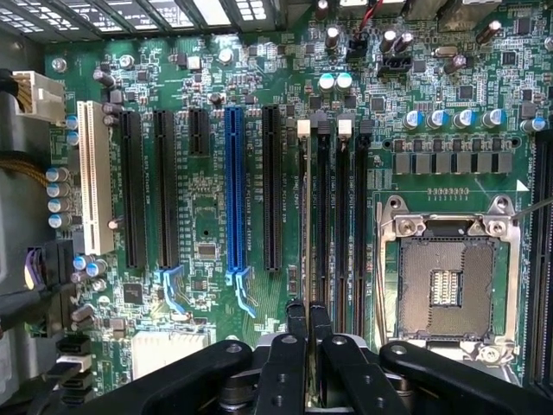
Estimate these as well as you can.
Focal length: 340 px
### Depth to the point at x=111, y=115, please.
19.0 cm

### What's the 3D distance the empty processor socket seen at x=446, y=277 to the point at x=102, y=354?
21.2 cm

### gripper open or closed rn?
The gripper looks nearly closed, with its fingertips close together.

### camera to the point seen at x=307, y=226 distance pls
18.7 cm

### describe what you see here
A black gripper is reaching over a green computer motherboard with expansion slots, memory slots and a processor socket, mounted in a metal case.

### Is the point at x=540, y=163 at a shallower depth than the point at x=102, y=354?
yes

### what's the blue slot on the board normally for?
plugging in an expansion card

